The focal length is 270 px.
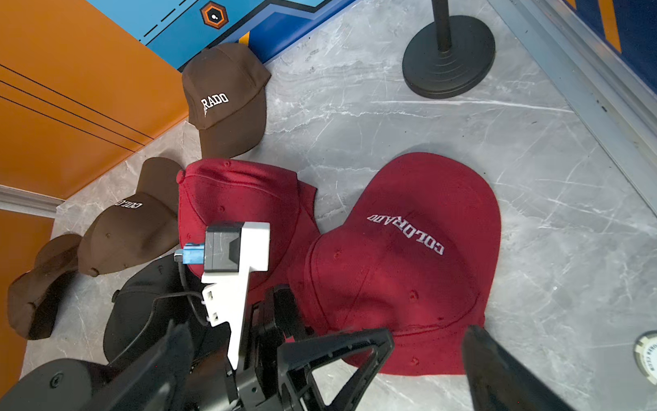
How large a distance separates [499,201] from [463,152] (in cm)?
6.7

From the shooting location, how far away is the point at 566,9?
1.180 feet

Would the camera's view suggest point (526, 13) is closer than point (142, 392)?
No

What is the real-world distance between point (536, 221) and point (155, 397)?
33.2 centimetres

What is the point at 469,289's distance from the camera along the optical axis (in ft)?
0.834

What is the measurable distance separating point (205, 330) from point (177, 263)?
99mm

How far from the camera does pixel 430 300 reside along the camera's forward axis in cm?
22.2

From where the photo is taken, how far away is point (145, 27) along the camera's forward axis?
449mm

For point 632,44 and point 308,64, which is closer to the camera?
point 632,44

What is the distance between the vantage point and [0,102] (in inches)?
19.69

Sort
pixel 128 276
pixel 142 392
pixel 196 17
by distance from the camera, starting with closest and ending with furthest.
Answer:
pixel 142 392
pixel 196 17
pixel 128 276

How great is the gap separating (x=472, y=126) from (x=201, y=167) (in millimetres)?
335

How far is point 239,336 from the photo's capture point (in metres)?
0.193

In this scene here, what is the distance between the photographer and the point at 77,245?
0.632 meters

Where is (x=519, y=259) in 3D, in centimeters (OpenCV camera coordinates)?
(19.2, 5.0, 28.2)

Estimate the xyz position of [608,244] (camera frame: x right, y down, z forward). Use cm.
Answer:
(25.6, 3.2, 25.6)

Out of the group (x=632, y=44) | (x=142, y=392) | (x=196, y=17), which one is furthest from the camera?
(x=196, y=17)

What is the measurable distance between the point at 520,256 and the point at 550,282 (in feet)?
0.100

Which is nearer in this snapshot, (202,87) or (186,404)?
(186,404)

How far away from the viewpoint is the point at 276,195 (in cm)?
36.0

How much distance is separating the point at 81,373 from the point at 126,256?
0.373 m

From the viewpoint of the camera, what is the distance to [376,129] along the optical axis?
0.388 metres

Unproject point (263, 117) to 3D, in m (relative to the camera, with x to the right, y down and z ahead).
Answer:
(-0.119, -0.151, 0.490)
